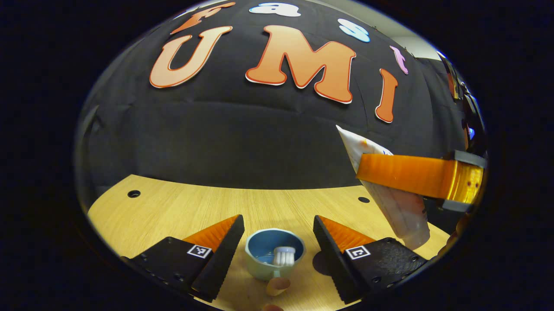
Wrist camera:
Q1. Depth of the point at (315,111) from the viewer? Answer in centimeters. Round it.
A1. Roughly 44 cm

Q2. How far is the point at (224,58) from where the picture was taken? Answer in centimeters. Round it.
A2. Roughly 31 cm

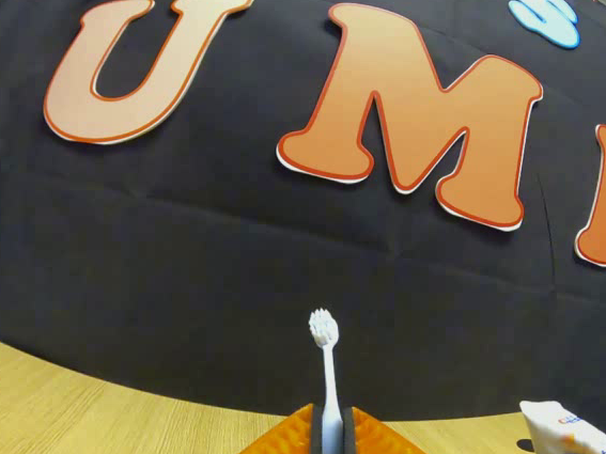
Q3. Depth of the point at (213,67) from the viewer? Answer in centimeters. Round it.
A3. Roughly 42 cm

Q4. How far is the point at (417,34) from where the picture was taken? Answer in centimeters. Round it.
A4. Roughly 45 cm

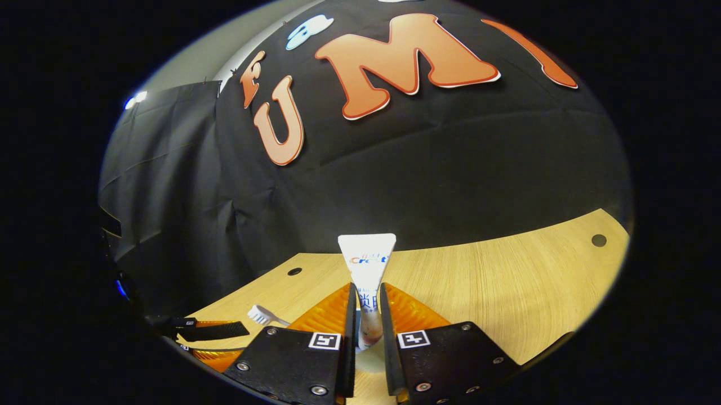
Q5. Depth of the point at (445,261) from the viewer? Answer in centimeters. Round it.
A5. Roughly 34 cm

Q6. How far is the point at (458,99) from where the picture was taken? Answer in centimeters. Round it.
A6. Roughly 24 cm

